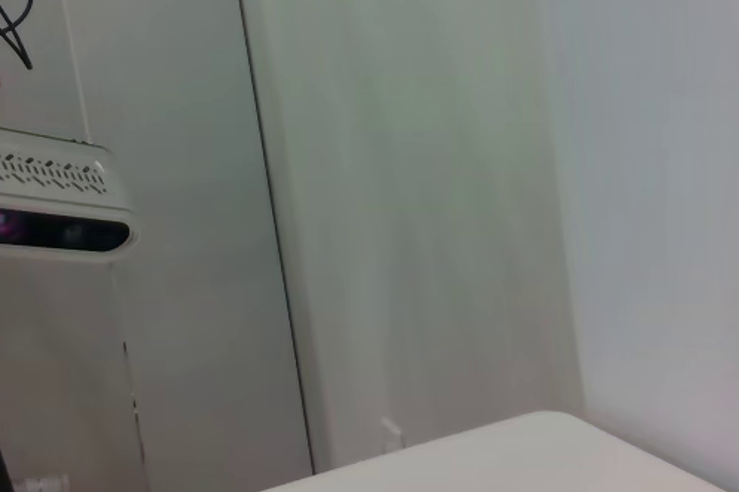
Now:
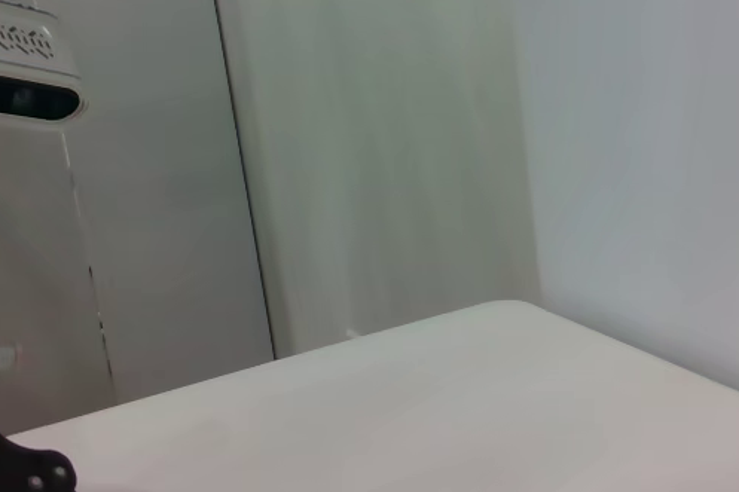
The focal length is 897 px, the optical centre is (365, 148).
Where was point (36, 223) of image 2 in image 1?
[73, 304]
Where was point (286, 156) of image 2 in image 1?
[322, 239]
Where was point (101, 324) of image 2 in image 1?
[135, 407]
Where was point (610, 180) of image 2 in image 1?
[654, 292]
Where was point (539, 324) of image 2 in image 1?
[582, 436]
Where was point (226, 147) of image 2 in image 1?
[262, 228]
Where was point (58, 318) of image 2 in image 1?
[93, 400]
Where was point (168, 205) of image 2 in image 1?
[204, 286]
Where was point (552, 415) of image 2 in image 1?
out of view
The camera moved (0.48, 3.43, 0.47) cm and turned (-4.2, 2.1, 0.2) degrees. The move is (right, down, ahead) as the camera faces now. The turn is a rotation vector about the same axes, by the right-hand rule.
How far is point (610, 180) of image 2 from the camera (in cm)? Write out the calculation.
Match in image 1: (654, 292)
Lens distortion: small
Without the rotation = (654, 292) rotated by (4.2, -2.1, -0.2) degrees = (616, 223)
Shift in y = 223 − 180 = 43 px
Pixels from centre = 223 − 148 = 75 px
Depth = (focal length × move down − pixels from centre × move ahead) / shift = (897 × 3.43 − 75 × 0.47) / 43 = (3076.71 − 35.25) / 43 = 3041.46 / 43 = 70.7 cm
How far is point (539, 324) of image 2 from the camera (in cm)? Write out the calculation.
Match in image 1: (582, 436)
Lens distortion: small
Without the rotation = (582, 436) rotated by (4.2, -2.1, -0.2) degrees = (544, 362)
Shift in y = 362 − 324 = 38 px
Pixels from centre = 362 − 148 = 214 px
Depth = (focal length × move down − pixels from centre × move ahead) / shift = (897 × 3.43 − 214 × 0.47) / 38 = (3076.71 − 100.58) / 38 = 2976.13 / 38 = 78.3 cm
